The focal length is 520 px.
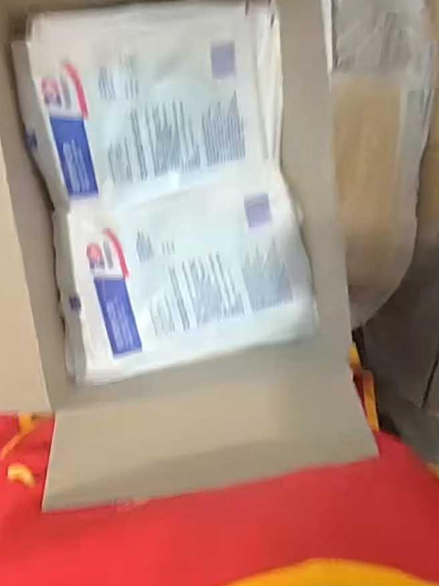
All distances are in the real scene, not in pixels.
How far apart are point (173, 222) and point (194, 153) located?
0.058m

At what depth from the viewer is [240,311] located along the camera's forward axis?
398 millimetres

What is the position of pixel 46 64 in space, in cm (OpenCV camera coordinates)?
(-12.0, -15.8, 34.5)

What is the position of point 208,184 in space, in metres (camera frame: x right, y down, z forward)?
(-0.009, -0.081, 0.381)

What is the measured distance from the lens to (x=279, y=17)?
0.381 metres

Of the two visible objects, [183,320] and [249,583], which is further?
[183,320]

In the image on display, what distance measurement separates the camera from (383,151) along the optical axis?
49.2cm

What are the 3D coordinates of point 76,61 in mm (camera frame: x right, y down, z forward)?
(-100, -161, 349)

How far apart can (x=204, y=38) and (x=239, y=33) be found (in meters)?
0.029

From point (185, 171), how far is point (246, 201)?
5.3 centimetres

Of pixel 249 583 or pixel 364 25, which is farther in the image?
pixel 364 25

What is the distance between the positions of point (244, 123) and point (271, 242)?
0.315 ft

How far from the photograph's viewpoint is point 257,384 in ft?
1.131

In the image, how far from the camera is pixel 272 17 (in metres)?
0.381

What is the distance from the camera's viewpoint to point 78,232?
377mm

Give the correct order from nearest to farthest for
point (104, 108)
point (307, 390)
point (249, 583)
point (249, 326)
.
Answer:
point (249, 583)
point (307, 390)
point (104, 108)
point (249, 326)

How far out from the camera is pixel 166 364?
392mm

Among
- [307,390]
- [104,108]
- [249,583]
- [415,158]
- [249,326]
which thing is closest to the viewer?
[249,583]

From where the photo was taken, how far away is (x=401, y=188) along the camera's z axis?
1.586ft

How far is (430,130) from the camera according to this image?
0.529 meters

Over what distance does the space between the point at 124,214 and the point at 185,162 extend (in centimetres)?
6.4

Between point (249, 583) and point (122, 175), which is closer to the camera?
point (249, 583)
